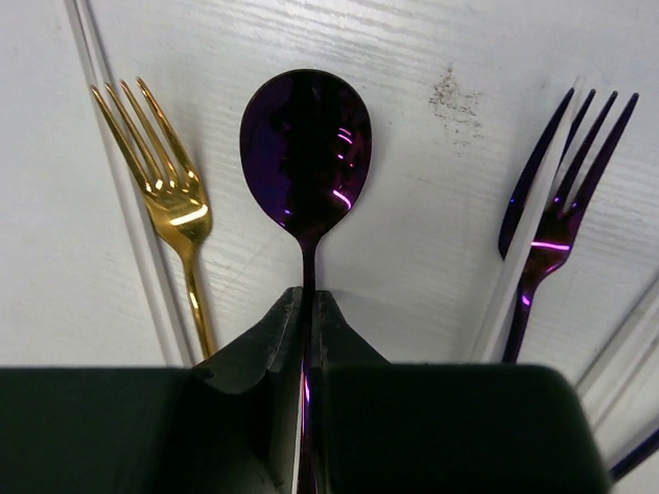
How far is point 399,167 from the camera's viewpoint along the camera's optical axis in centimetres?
13.4

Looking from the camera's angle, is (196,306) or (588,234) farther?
(196,306)

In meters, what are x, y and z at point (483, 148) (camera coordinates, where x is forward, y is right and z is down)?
(0.129, 0.048, -0.031)

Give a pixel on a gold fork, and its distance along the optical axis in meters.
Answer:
(168, 188), 0.145 meters

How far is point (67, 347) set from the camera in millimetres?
176

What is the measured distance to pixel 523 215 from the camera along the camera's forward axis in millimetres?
131

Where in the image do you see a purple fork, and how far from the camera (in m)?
(558, 219), 0.130 m

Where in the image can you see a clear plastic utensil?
[136, 217]

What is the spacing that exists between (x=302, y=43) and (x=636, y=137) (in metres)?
0.10

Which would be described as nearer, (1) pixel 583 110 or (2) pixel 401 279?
(1) pixel 583 110

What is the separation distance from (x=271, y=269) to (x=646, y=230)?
0.12 metres

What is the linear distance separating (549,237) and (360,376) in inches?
4.67

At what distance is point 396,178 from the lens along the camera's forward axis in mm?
135

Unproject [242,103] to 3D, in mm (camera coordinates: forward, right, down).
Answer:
(136, -29, -48)

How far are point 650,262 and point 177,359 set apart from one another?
0.580 feet

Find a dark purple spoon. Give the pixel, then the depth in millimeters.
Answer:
(307, 151), 123 millimeters

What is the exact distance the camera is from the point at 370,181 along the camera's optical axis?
0.14 metres

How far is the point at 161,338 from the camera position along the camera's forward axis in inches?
6.59

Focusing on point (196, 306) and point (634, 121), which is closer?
point (634, 121)

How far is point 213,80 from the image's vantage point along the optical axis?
135mm

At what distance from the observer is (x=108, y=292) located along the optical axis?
0.541ft
